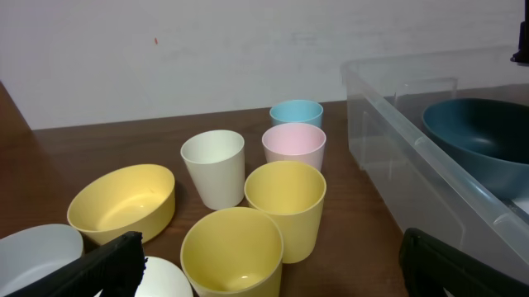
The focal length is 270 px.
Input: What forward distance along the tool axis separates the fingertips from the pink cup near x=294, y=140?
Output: about 0.25 m
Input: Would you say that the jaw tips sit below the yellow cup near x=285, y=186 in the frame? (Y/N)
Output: Y
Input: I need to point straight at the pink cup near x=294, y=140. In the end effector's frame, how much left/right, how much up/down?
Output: right 0.04 m, down 0.07 m
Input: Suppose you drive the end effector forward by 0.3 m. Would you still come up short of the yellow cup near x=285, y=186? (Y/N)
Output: N
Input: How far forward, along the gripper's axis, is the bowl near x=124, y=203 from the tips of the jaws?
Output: about 0.23 m
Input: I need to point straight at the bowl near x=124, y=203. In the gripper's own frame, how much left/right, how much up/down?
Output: left 0.20 m, down 0.16 m
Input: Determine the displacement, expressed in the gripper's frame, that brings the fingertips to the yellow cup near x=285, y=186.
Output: right 0.02 m, down 0.09 m, forward 0.18 m
